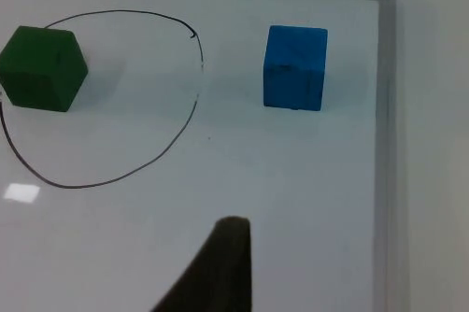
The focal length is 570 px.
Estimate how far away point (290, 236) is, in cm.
40.5
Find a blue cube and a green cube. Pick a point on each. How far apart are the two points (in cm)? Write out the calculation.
Blue cube: at (295, 54), depth ≈ 45.3 cm
Green cube: at (39, 68), depth ≈ 45.0 cm
Difference in the image plane ≈ 20.1 cm
Depth difference = 45.3 - 45.0 = 0.3 cm
Total distance = sqrt(difference in the image plane^2 + depth difference^2) = sqrt(20.1^2 + 0.3^2) = 20.1 cm
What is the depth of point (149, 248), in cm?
40.1
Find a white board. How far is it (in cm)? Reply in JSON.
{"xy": [108, 247], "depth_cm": 40.3}
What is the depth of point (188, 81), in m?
0.506
